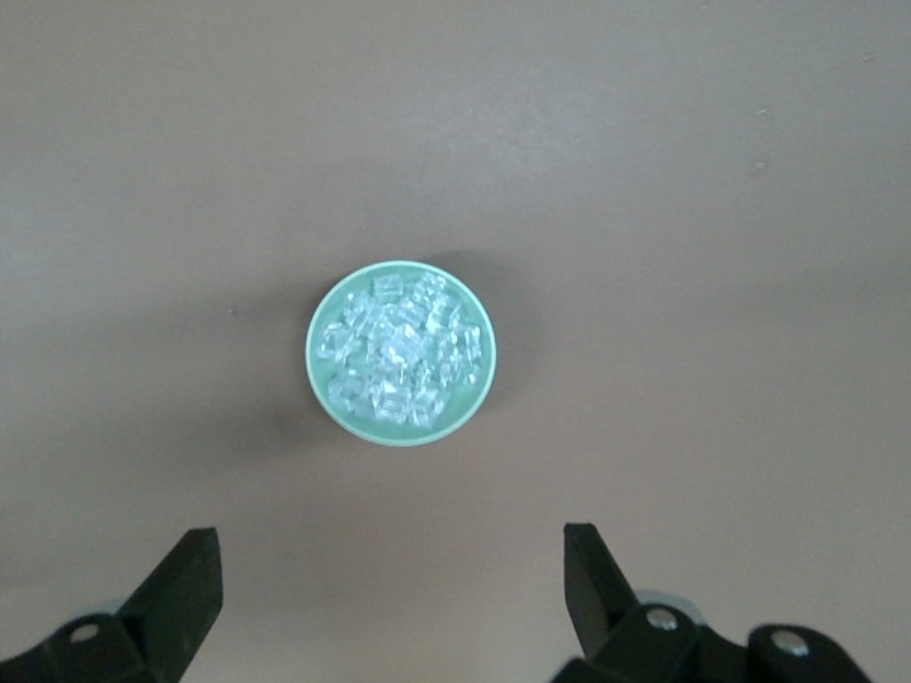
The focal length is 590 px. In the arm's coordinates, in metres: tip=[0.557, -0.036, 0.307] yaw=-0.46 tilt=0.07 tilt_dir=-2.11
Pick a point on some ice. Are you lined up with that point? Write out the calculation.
Ice: at (400, 355)
Spot straight below the gripper: (415, 338)
Gap right in the image ≈ -0.011 m
Gap up in the image ≈ -0.012 m
Image right, in the arm's axes = (cos(yaw), sin(yaw)) = (cos(-0.46), sin(-0.46)) = (0.896, -0.444)
Image up, in the arm's axes = (-sin(yaw), cos(yaw)) = (0.444, 0.896)
Move = gap right × image right + gap up × image up = -0.011 × (0.896, -0.444) + (-0.012) × (0.444, 0.896) = (-0.015, -0.006) m
Target = tip + move = (0.557, -0.036) + (-0.015, -0.006) = (0.542, -0.042) m
Distance to move = √((-0.015)² + (-0.006)²) = 0.016 m
Lined up (within 0.02 m)? 0.016 < 0.02, so yes
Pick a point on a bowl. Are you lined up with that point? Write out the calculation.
Bowl: at (319, 355)
Spot straight below the gripper: (415, 338)
Gap right in the image ≈ -0.070 m
Gap up in the image ≈ -0.010 m
Image right, in the arm's axes = (cos(yaw), sin(yaw)) = (cos(-0.46), sin(-0.46)) = (0.896, -0.444)
Image up, in the arm's axes = (-sin(yaw), cos(yaw)) = (0.444, 0.896)
Move = gap right × image right + gap up × image up = -0.070 × (0.896, -0.444) + (-0.010) × (0.444, 0.896) = (-0.067, 0.022) m
Target = tip + move = (0.557, -0.036) + (-0.067, 0.022) = (0.490, -0.014) m
Distance to move = √((-0.067)² + 0.022²) = 0.071 m
Lined up (within 0.02 m)? 0.071 ≥ 0.02, so no
